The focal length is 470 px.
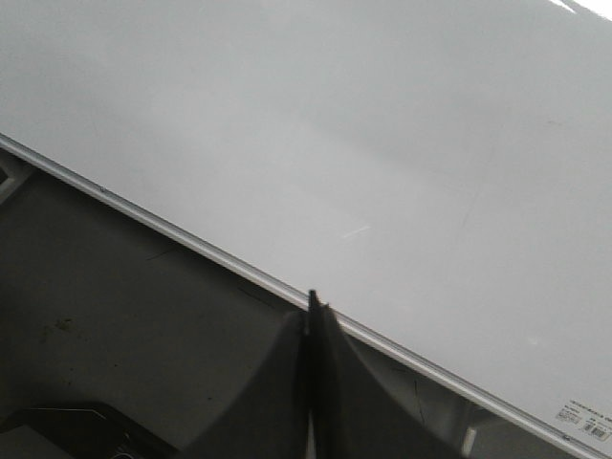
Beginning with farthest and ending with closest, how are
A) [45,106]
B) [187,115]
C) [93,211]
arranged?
[93,211] > [45,106] > [187,115]

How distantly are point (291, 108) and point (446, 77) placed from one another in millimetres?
128

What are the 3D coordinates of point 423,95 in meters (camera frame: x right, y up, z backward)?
(0.090, 0.093, -0.356)

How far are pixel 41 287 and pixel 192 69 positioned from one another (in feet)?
3.33

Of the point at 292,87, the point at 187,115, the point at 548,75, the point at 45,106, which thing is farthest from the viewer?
the point at 45,106

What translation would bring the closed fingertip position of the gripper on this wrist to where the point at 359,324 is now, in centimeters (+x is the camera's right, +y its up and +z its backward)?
(5.2, -7.3, -35.0)

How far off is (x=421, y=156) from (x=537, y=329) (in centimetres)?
17.7

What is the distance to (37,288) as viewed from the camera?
1.21 metres

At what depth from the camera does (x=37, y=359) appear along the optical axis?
1.12m

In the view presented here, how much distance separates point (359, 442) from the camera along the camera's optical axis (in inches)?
2.48

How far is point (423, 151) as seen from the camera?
373 mm

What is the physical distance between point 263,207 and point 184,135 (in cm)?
10.4

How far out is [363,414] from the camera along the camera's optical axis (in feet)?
0.23

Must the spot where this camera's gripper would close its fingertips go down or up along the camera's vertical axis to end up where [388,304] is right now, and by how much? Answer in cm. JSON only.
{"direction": "down", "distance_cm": 4.9}

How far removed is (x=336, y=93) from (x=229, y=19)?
109mm

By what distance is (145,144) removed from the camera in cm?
47.9

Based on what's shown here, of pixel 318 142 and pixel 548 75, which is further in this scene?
pixel 318 142

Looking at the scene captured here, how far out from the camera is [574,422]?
42.0 centimetres

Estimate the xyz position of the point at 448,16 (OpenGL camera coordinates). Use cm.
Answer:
(10.0, 14.0, -32.9)

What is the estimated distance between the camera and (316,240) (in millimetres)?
448

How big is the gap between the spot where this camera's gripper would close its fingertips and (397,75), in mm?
287

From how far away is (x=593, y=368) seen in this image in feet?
1.29

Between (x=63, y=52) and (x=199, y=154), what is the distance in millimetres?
169

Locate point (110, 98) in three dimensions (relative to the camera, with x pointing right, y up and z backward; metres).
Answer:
(-0.192, 0.119, -0.472)

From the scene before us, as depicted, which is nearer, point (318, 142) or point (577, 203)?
point (577, 203)

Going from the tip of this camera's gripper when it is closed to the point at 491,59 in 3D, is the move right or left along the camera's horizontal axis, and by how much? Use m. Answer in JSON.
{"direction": "right", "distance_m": 0.128}
